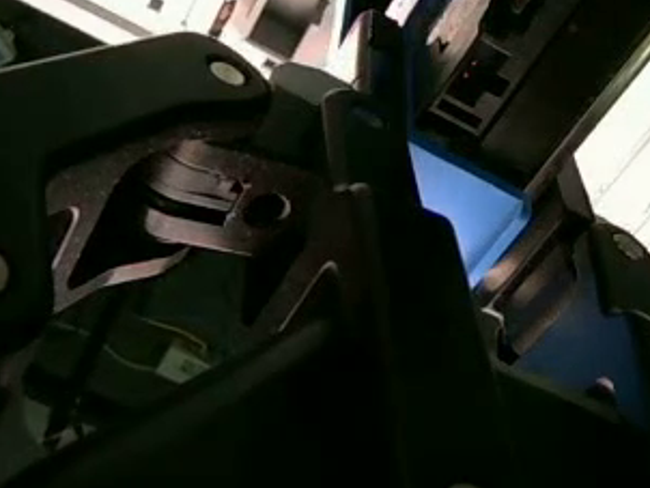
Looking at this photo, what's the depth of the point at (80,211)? 9.4 cm
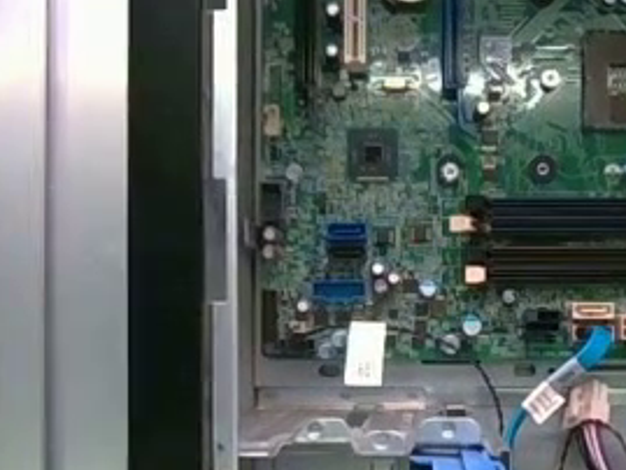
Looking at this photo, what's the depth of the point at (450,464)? 20.6 cm
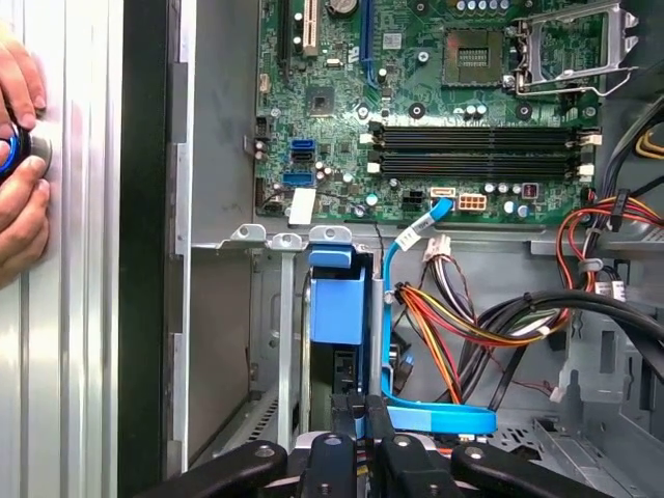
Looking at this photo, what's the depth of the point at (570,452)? 26.6 cm
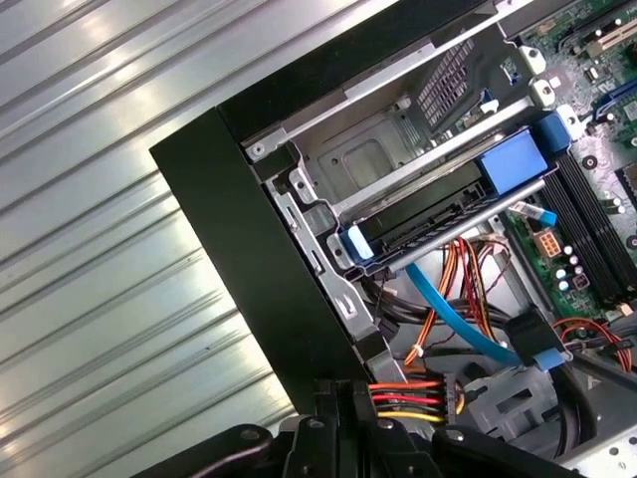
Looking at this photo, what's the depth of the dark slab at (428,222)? 18.8 cm
